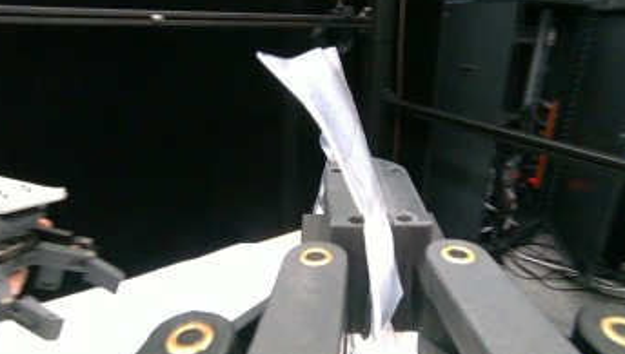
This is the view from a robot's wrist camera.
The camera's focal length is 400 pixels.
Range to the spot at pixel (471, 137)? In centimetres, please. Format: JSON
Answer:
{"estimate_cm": 150.3}
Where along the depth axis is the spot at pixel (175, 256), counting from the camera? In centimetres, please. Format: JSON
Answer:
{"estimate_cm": 139.3}
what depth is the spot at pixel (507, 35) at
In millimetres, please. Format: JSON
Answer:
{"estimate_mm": 1302}
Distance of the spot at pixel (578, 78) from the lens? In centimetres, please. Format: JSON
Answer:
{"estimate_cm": 163.3}
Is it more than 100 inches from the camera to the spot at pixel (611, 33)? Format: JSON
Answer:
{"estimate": false}
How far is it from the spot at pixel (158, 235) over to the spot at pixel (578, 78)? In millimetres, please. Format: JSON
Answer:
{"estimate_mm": 1790}
